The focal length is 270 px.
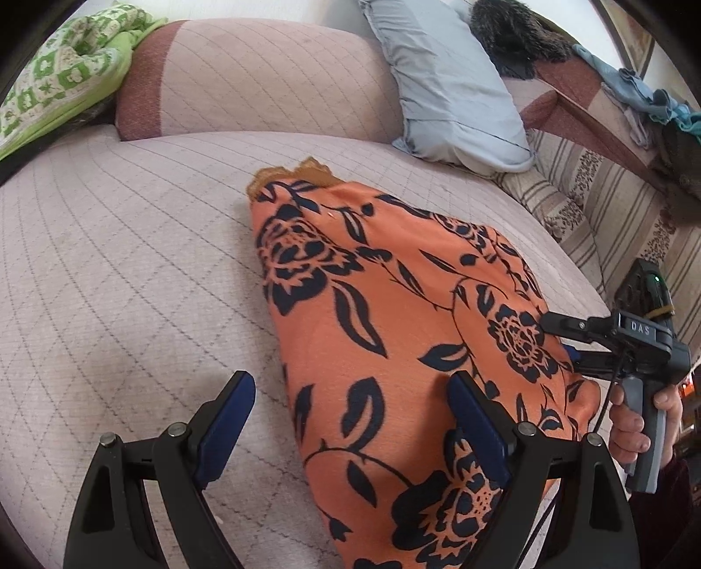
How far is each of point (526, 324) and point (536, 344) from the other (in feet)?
0.06

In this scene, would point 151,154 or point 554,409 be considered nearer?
point 554,409

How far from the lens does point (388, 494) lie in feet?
0.27

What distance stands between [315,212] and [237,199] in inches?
4.28

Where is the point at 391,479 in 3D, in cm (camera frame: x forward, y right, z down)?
(8.4, 1.6, 6.7)

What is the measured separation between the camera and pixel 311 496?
114 mm

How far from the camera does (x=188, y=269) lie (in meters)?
0.17

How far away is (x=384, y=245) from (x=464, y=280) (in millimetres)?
63

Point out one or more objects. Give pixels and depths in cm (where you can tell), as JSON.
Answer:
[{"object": "pillow", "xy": [447, 83], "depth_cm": 29.9}, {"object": "pale quilted sofa seat", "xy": [132, 245], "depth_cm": 16.0}, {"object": "blanket", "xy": [66, 75]}, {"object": "garment", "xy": [394, 333], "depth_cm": 11.6}, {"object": "bed cover", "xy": [132, 272], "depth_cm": 14.9}]

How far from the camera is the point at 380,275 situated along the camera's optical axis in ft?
0.46

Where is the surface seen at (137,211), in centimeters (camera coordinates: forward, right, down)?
(18.0, -19.5, -8.3)

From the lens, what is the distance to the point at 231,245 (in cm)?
19.2

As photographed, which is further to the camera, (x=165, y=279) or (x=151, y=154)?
(x=151, y=154)

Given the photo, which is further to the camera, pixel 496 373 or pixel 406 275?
pixel 406 275

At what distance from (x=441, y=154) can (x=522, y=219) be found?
8.58 inches

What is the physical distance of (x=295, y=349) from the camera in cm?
11.6

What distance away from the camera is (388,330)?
116 millimetres

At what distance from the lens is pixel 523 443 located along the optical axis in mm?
61
